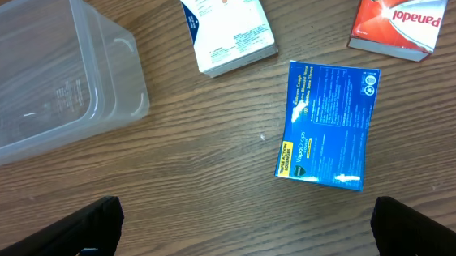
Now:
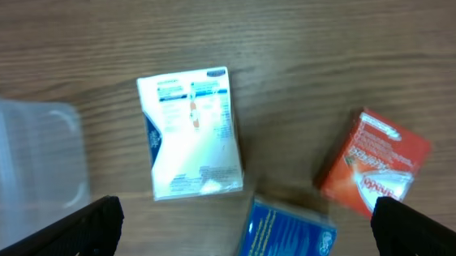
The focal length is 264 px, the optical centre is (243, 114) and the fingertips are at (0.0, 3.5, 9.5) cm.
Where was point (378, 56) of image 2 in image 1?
out of view
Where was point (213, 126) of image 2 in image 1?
out of view
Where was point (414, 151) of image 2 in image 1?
out of view
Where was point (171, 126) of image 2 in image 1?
[204, 9]
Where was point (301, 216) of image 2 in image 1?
[339, 66]
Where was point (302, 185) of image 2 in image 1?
[337, 50]
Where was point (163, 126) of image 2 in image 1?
[198, 12]
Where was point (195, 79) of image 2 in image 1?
out of view
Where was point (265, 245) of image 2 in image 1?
[308, 99]
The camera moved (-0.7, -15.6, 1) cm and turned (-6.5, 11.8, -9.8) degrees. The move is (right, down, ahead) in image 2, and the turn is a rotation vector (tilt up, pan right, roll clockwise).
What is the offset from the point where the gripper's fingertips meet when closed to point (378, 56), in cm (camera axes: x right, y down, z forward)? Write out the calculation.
In image 1: out of view, so can't triangulate
Depth by eye ~ 25.7 cm
Right of the camera ~ 13.2 cm
Down from the camera ~ -5.8 cm
From the fingertips = (right, down, depth) - fingertips = (13.2, -5.8, 25.7) - (0.0, 3.5, 9.5) = (13.2, -9.3, 16.2) cm
Between the fingers? no
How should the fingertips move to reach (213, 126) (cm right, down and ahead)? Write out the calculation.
In image 1: out of view, so can't triangulate
Depth by eye ~ 22.5 cm
Right of the camera = (x - centre x) * depth / focal length = (213 - 243) * 22.5 / 264 = -2.6 cm
Down from the camera = (y - centre y) * depth / focal length = (126 - 114) * 22.5 / 264 = 1.0 cm
From the fingertips = (right, down, depth) - fingertips = (-2.6, 1.0, 22.5) - (0.0, 3.5, 9.5) = (-2.6, -2.5, 13.0) cm
Between the fingers? no
